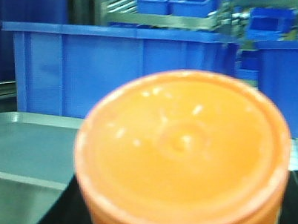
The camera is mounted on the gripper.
### Give me the range from the camera to the orange can at pixel (x=182, y=153).
7.9 centimetres

### Is the point at (x=147, y=117) further away from the camera than the point at (x=43, y=134)? Write 1 for yes and 0 for no.
0

### What is the depth value of the point at (x=12, y=7)?
94.6 centimetres

### The point at (x=54, y=150) nearer to the lens than the point at (x=122, y=206)? Write 1 for yes and 0 for no.
0

### Ranking the point at (x=260, y=42) and the point at (x=4, y=105) by distance from the camera, which comes out farther?
The point at (x=4, y=105)

### How far would I have to move to get from the point at (x=122, y=206) to the orange can at pixel (x=182, y=153) in a straight line?
1.7 centimetres

